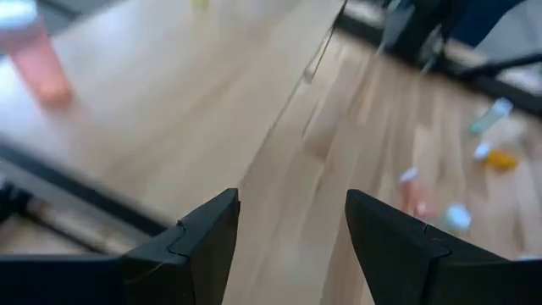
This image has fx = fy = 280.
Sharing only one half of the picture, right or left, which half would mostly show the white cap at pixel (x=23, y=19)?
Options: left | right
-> left
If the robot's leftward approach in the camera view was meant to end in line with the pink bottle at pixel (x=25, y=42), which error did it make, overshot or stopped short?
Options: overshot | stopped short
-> stopped short
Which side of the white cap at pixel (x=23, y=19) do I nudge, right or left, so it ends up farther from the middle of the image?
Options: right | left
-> right
